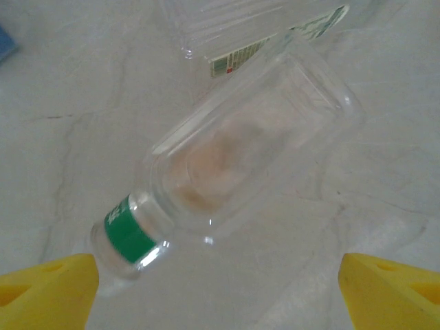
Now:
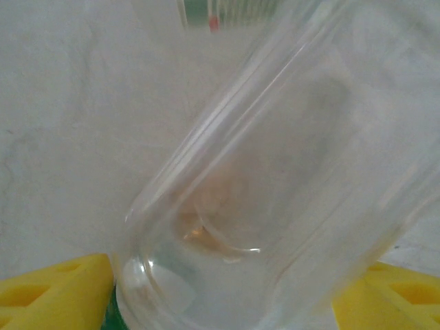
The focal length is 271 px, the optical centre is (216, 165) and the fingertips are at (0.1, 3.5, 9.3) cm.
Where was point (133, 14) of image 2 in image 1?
[155, 36]
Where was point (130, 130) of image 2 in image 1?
[152, 113]
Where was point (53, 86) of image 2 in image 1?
[100, 84]
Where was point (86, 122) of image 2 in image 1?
[122, 108]
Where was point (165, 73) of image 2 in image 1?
[176, 74]
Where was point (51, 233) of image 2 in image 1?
[95, 185]
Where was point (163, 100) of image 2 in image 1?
[175, 92]
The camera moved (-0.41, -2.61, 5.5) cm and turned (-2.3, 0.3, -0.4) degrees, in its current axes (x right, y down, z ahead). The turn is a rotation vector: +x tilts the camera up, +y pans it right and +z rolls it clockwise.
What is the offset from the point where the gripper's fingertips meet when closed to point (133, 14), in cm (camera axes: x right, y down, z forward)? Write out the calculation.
In image 1: (155, 36)
Lens distortion: small, but the parallax is too slight for a reliable depth
Depth ≈ 11.6 cm
Right of the camera = (x − centre x) × depth / focal length = (133 − 216) × 11.6 / 271 = -3.6 cm
Down from the camera = (y − centre y) × depth / focal length = (14 − 165) × 11.6 / 271 = -6.5 cm
From the fingertips = (right, down, depth) − fingertips = (-3.6, -6.5, 11.6) − (0.1, 3.5, 9.3) = (-3.7, -10.0, 2.3) cm
Between the fingers? no
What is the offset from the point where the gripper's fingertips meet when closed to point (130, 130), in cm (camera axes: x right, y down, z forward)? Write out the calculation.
In image 1: (152, 113)
Lens distortion: small
With the camera's turn undone = (152, 113) rotated by (2.3, -0.3, 0.4) degrees = (150, 101)
Shift in y = 101 − 130 = -29 px
Pixels from centre = 101 − 165 = -64 px
Depth = (focal length × move down − pixels from centre × move ahead) / shift = (271 × (-2.61) − (-64) × 5.5) / (-29) = (-707.31 − (-352)) / (-29) = -355.31 / (-29) = 12.3 cm
Right of the camera = (x − centre x) × depth / focal length = (130 − 216) × 12.3 / 271 = -3.9 cm
Down from the camera = (y − centre y) × depth / focal length = (130 − 165) × 12.3 / 271 = -1.6 cm
From the fingertips = (right, down, depth) − fingertips = (-3.9, -1.6, 12.3) − (0.1, 3.5, 9.3) = (-4.0, -5.1, 3.0) cm
Between the fingers? no
